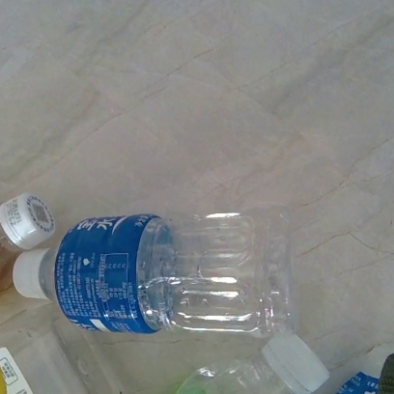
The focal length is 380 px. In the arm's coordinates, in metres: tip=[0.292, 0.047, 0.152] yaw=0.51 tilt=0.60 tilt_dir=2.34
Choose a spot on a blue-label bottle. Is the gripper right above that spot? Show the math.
Blue-label bottle: pixel (161, 275)
Where the gripper would land: (221, 330)
Offset right in the picture ≈ -0.027 m
Offset up in the picture ≈ 0.025 m
Picture right, in the arm's axes = (cos(yaw), sin(yaw)) = (cos(0.51), sin(0.51)) = (0.873, 0.488)
Picture up, in the arm's axes = (-sin(yaw), cos(yaw)) = (-0.488, 0.873)
Move = offset right × picture right + offset up × picture up = -0.027 × (0.873, 0.488) + 0.025 × (-0.488, 0.873) = (-0.036, 0.009) m
Goal = tip + move = (0.292, 0.047) + (-0.036, 0.009) = (0.256, 0.056) m
Length of the move = √((-0.036)² + 0.009²) = 0.037 m
Lined up (within 0.02 m)? 0.037 ≥ 0.02, so no
